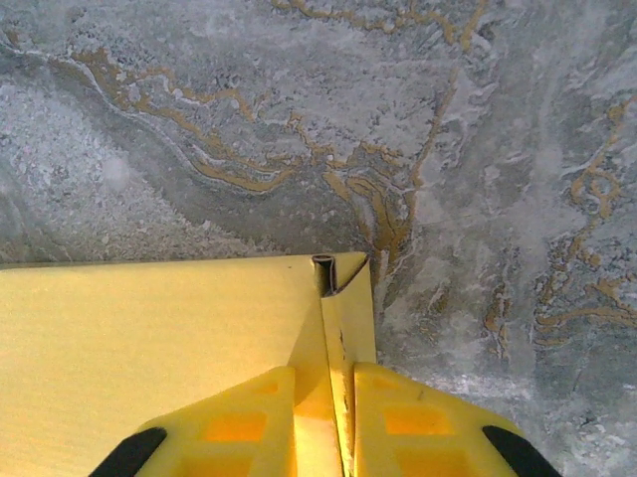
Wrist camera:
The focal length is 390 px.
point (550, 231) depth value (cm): 9.4
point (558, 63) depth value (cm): 8.5
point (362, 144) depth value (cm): 10.4
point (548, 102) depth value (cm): 8.8
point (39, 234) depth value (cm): 15.8
